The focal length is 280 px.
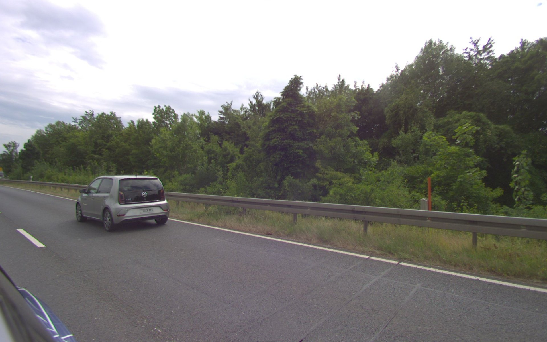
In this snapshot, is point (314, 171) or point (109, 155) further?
point (109, 155)

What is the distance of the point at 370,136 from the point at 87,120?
48.0 meters

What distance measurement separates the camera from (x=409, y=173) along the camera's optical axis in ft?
39.2

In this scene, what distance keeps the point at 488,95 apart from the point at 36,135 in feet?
240

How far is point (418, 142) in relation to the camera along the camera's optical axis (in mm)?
13689

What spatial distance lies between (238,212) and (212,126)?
2579cm

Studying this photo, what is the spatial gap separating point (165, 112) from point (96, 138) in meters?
13.6

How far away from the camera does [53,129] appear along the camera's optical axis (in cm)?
5796

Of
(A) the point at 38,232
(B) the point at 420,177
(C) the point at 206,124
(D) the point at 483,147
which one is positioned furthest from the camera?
(C) the point at 206,124

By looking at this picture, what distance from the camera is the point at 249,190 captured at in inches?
475

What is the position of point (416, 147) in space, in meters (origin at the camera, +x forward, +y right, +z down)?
(13.60, 7.05, -1.07)

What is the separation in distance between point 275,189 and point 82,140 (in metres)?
45.0

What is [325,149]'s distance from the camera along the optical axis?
37.3 ft

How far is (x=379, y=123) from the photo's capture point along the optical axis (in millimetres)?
24170

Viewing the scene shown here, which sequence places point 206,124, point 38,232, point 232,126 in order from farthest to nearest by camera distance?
point 206,124 → point 232,126 → point 38,232

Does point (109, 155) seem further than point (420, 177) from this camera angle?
Yes

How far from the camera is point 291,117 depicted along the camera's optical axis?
12179 mm

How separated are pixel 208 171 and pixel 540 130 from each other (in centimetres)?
2477

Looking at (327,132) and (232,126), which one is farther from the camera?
(232,126)

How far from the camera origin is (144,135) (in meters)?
35.9

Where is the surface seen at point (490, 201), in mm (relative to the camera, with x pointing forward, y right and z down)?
(10177, 7911, 1108)

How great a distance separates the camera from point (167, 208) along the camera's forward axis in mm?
6636

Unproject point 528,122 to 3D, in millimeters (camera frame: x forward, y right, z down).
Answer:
(20210, 18443, -3261)
